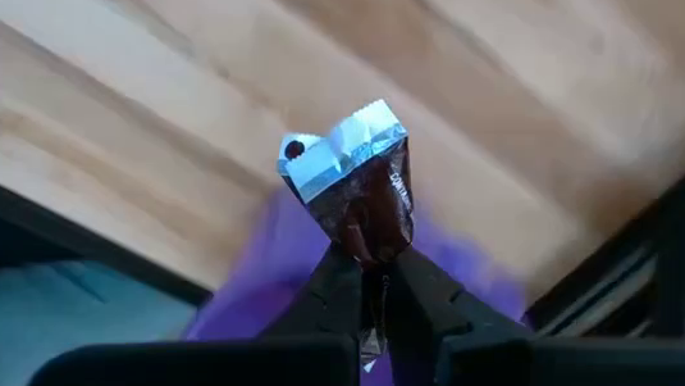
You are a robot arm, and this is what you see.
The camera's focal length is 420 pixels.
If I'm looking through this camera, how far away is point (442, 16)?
Around 21.3 cm.
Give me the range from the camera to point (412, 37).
Approximately 21.8 cm.
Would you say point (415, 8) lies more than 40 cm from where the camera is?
No.
